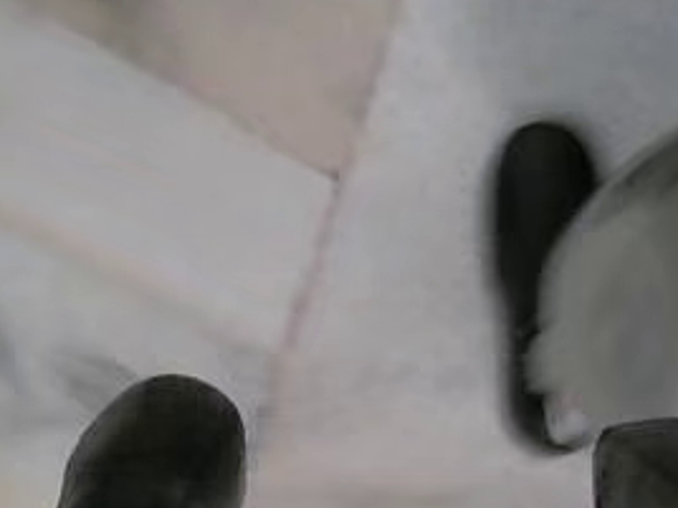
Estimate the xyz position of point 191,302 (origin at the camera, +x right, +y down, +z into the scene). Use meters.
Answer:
(-0.089, 0.029, 0.626)

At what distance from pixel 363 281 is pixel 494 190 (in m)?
0.093

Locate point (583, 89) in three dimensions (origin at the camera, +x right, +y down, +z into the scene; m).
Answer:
(0.138, -0.091, 0.598)

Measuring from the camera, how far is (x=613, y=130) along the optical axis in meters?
0.599

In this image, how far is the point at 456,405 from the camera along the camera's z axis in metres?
0.623

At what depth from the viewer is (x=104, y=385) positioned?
635mm

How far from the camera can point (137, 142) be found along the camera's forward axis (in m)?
0.616

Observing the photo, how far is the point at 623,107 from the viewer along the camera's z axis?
597mm

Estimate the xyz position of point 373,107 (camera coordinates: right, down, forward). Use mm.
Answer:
(20, -83, 606)

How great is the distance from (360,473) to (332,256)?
13.6cm

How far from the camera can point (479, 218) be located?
610mm

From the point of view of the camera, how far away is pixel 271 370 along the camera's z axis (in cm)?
62.9

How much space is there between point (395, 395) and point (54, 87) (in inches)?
10.62

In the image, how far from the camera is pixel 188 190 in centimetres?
61.8

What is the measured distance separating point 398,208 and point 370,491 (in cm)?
17.6

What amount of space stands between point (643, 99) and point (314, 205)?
0.641 feet

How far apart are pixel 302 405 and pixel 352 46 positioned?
0.213 m

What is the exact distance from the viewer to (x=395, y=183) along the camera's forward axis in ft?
2.002
